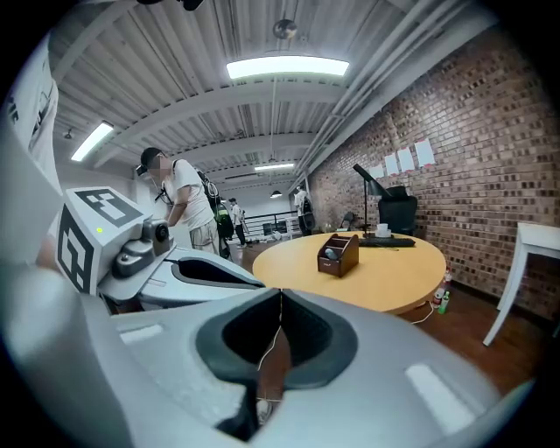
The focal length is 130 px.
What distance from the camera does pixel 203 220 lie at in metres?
1.055

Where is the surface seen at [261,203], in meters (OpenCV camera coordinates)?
(-0.812, -0.795, 5.213)

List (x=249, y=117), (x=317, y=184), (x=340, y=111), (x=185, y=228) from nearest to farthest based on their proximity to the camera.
(x=185, y=228) < (x=340, y=111) < (x=249, y=117) < (x=317, y=184)

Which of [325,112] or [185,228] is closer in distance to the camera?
[185,228]

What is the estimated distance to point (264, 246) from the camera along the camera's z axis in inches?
161.24

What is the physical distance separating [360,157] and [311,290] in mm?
2656

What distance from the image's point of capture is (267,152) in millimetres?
3896

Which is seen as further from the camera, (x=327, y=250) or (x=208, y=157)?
(x=208, y=157)

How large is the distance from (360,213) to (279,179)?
3.488 meters

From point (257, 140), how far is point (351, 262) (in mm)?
3406

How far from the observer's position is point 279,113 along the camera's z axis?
7.134ft

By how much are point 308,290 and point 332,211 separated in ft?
11.865

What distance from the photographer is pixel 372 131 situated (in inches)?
64.52

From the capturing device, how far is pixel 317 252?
0.717 metres

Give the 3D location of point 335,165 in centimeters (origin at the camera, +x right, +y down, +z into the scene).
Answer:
(136.8, -145.3, 304.2)

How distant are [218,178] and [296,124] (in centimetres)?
343.7

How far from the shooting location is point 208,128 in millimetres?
2194

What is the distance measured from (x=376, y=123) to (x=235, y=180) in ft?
15.232

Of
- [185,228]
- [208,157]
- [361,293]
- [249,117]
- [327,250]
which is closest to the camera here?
[361,293]

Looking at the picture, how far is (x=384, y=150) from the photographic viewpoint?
1528mm

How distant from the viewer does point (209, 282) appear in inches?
3.93

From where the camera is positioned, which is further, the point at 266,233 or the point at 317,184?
the point at 266,233

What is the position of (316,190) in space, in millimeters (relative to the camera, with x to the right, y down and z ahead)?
(1263, -1193, 4607)
